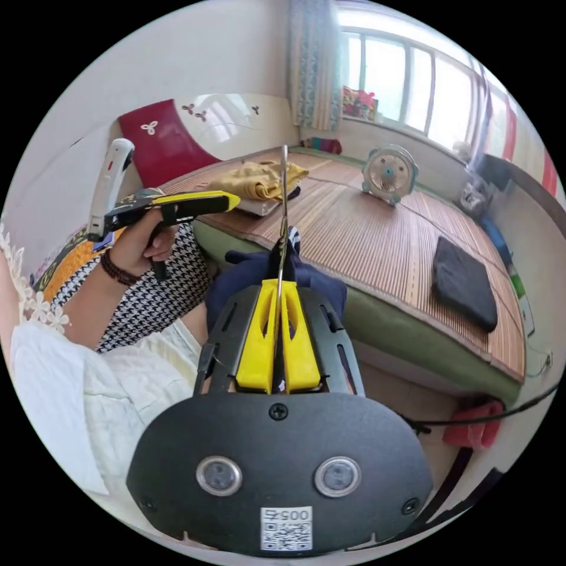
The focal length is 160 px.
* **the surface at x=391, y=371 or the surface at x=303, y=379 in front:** the surface at x=303, y=379
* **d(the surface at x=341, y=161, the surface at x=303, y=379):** 1.89 m
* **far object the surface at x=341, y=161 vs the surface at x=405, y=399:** the surface at x=341, y=161
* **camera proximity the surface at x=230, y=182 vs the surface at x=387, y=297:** the surface at x=387, y=297
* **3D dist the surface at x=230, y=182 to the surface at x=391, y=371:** 1.19 m
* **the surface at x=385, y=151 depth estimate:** 0.63 m
